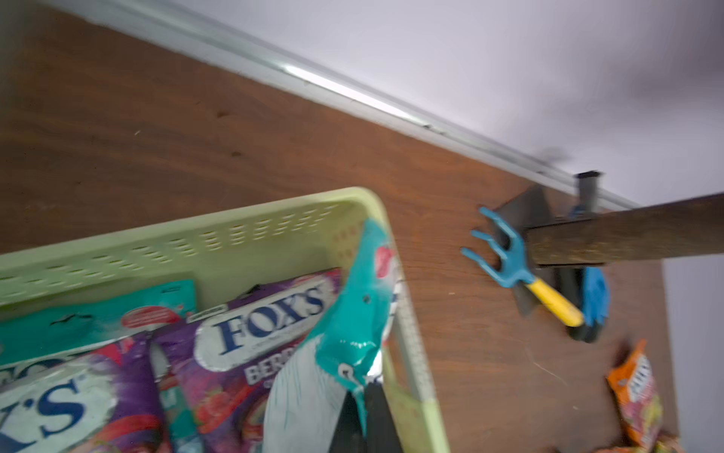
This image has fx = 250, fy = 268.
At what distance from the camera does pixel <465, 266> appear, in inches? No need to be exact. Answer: The camera is 12 inches from pixel <465, 266>.
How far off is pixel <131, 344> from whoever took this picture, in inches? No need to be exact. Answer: It's about 6 inches away.
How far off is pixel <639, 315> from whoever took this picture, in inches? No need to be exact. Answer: It's about 21 inches away.
